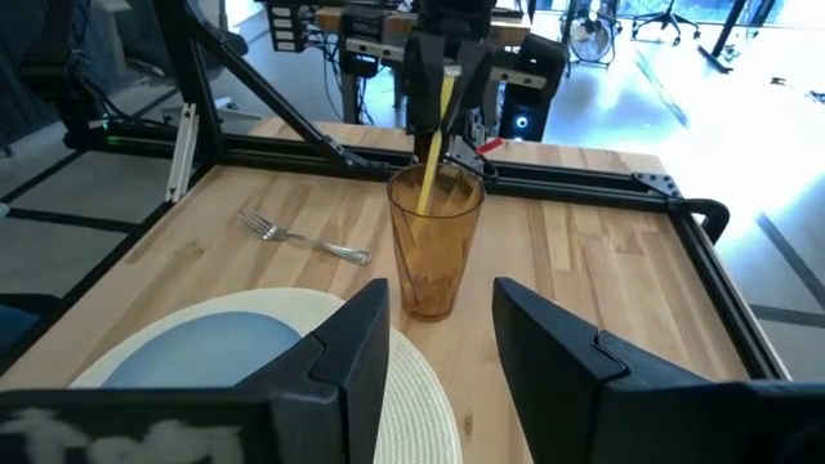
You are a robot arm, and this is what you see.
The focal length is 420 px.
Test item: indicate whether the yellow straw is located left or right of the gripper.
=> Right
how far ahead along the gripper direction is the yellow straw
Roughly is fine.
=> 248 mm
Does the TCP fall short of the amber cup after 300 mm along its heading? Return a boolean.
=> False
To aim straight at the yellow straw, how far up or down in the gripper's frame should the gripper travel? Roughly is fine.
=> Up 58 mm
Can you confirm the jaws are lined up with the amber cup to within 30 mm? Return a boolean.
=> False
